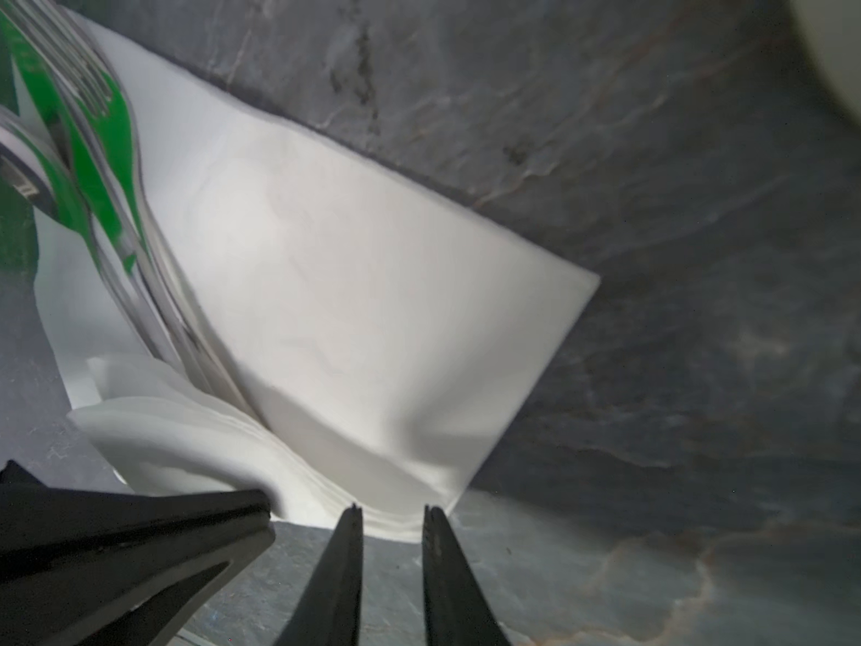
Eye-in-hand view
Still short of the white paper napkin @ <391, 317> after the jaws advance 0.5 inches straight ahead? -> Yes
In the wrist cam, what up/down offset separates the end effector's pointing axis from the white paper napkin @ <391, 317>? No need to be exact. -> Up 2 inches
